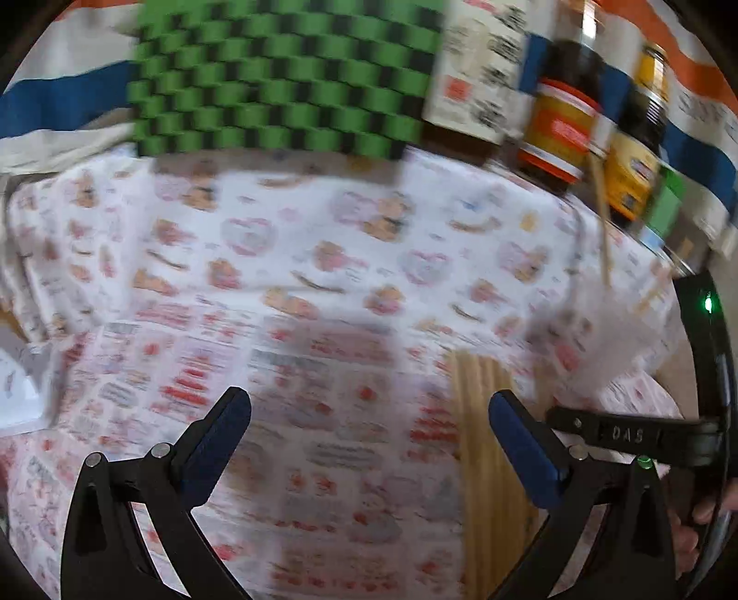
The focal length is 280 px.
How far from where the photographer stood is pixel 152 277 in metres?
0.195

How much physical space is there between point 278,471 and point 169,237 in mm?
183

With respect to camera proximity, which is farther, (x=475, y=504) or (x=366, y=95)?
(x=475, y=504)

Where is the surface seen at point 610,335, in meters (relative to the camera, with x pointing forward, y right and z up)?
(0.174, 0.206, -0.023)

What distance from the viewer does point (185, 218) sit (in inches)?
6.56

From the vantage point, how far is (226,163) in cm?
14.6

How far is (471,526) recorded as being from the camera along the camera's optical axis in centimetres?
12.4

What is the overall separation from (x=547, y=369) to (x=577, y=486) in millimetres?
230

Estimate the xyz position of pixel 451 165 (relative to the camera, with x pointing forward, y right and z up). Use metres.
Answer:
(0.162, 0.055, 0.093)

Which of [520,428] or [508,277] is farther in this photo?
[508,277]

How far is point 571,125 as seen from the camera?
0.489ft

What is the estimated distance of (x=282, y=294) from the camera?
221 mm

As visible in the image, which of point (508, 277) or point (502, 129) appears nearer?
point (502, 129)

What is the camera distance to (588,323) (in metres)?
0.200

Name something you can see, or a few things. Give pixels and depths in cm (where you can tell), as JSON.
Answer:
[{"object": "green carton", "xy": [664, 208]}, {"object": "green checkered box", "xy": [286, 79], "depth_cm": 10.1}]

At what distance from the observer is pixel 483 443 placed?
171 millimetres

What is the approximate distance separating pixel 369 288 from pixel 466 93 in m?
0.168

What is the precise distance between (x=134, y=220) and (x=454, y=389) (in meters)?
0.286
